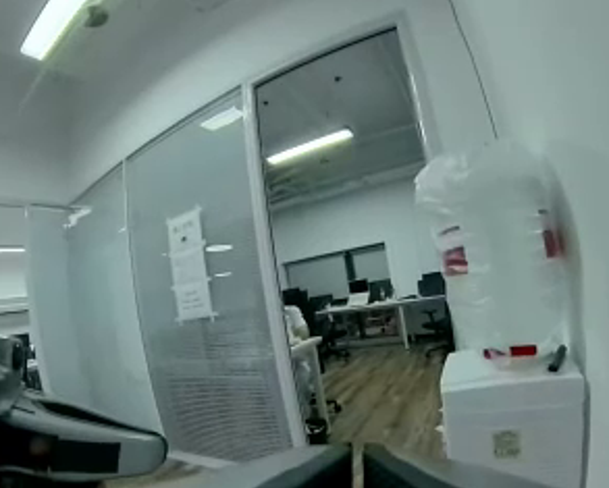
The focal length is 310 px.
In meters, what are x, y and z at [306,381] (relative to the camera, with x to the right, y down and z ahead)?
(-0.004, 0.966, 2.101)

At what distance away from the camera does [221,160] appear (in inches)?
73.72

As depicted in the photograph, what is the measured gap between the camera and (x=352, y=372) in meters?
3.568

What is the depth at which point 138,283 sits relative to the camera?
222.6 centimetres

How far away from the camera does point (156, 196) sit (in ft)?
7.087

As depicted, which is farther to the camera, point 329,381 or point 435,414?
point 329,381

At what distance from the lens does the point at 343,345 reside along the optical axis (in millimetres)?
4667

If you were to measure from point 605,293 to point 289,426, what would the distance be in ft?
5.308

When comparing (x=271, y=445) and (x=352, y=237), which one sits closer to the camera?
(x=271, y=445)

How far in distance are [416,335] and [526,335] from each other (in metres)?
4.000

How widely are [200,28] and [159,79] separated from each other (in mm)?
491

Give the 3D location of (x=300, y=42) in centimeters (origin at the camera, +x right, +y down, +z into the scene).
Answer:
(-5.1, -113.3, 167.0)

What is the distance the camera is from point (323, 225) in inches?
185.81

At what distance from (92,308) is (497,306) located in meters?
3.134

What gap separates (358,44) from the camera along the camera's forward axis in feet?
5.169

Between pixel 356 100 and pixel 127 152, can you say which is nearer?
pixel 127 152

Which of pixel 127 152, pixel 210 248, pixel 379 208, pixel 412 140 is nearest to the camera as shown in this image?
pixel 210 248

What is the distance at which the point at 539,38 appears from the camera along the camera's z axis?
1.296ft

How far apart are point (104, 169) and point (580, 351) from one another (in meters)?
3.224

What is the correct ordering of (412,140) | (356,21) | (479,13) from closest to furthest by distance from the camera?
(479,13) → (356,21) → (412,140)

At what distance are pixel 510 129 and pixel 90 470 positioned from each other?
1067mm

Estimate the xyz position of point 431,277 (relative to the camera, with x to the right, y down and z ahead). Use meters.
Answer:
(1.661, 0.416, 3.901)

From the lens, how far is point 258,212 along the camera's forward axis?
1.710 m
